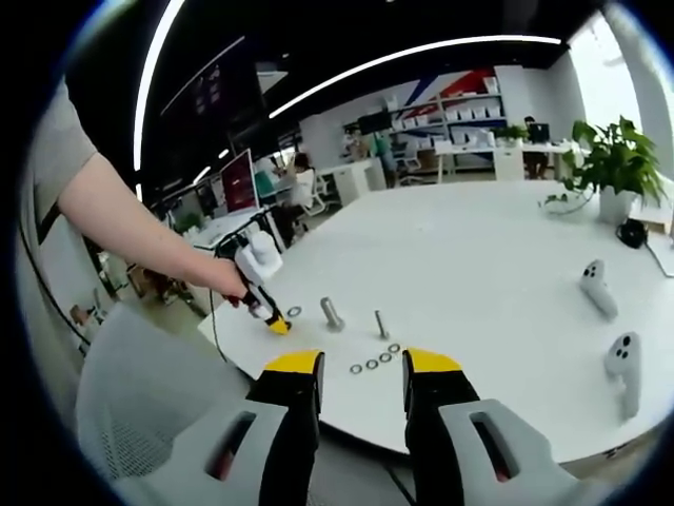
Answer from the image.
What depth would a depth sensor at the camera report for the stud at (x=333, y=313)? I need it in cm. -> 38.3 centimetres
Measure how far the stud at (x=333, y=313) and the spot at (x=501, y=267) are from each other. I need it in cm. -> 36.4 centimetres
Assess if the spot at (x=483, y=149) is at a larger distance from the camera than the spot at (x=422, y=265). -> Yes
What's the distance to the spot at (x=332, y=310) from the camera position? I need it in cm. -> 38.1 centimetres
